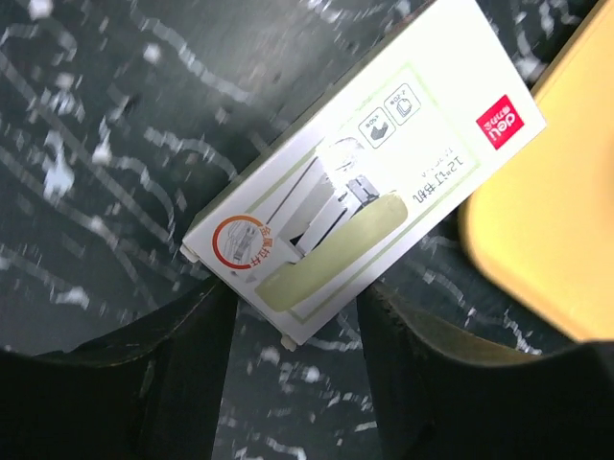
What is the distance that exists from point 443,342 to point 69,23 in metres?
0.148

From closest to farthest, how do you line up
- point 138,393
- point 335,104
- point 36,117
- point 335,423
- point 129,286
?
point 138,393 → point 335,104 → point 36,117 → point 129,286 → point 335,423

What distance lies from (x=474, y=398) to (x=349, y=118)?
8.1 centimetres

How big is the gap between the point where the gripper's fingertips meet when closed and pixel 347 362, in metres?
0.053

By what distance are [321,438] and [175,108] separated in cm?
16.2

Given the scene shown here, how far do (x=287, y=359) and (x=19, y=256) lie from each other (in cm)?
11.4

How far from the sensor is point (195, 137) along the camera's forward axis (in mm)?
138

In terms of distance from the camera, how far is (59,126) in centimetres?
13.0

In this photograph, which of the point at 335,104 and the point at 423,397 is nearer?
the point at 423,397

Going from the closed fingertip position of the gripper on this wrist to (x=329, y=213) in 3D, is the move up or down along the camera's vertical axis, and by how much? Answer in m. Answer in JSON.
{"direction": "up", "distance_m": 0.025}

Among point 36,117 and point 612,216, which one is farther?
point 612,216

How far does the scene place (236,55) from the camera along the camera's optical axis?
0.435ft

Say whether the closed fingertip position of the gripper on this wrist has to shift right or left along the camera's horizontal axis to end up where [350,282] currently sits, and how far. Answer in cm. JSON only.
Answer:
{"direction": "right", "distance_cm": 1.9}

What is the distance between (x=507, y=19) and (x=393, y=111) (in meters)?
0.077

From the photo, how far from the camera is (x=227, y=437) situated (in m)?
0.174

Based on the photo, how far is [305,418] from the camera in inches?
6.99

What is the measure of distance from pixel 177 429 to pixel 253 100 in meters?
0.108

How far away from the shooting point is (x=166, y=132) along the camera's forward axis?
0.136 metres

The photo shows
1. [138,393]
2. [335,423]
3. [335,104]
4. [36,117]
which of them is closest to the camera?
[138,393]

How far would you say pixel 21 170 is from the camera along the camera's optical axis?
5.21 inches

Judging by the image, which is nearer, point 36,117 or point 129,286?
point 36,117

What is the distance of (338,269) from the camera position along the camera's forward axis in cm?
12.3

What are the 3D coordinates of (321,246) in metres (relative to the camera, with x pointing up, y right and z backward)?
(-0.004, 0.007, -0.119)

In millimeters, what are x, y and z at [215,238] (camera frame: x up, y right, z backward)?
(-2, -26, -114)

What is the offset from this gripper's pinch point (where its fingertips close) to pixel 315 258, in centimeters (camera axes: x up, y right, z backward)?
(1.1, 0.7, 2.9)

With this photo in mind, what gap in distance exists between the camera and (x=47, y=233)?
0.139 metres

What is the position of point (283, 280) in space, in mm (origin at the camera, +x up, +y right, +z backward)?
(-15, -5, -121)
